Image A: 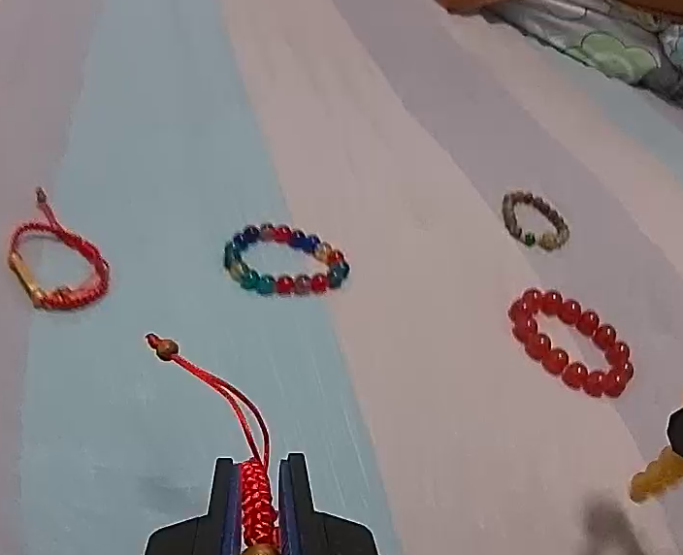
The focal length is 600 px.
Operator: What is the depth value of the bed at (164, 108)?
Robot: 18.0 inches
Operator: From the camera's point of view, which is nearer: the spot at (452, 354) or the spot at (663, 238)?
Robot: the spot at (452, 354)
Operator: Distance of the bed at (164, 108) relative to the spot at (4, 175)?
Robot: 5.8 inches
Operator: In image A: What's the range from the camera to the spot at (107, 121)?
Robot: 16.8 inches
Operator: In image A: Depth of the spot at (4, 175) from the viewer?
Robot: 13.9 inches
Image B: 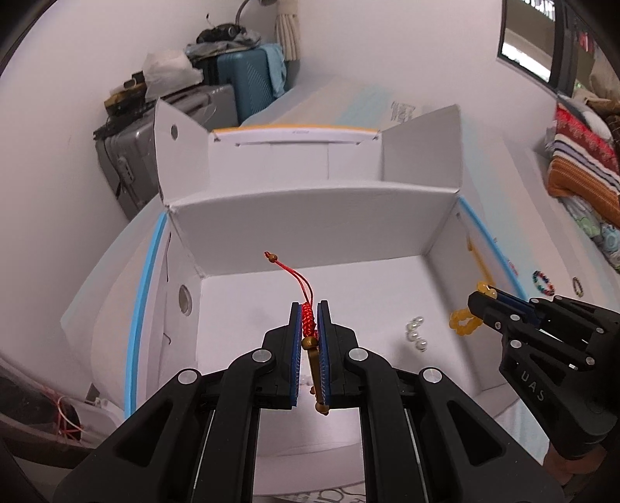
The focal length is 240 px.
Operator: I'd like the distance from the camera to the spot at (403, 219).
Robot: 10.7 inches
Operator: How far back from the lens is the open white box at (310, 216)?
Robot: 9.7 inches
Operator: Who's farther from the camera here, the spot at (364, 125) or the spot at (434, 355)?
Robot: the spot at (364, 125)
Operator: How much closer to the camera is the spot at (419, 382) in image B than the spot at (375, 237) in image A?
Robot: 12.0 inches
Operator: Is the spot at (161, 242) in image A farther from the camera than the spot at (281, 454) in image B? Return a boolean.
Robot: true
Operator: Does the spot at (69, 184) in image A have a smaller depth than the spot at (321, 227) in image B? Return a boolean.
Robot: false
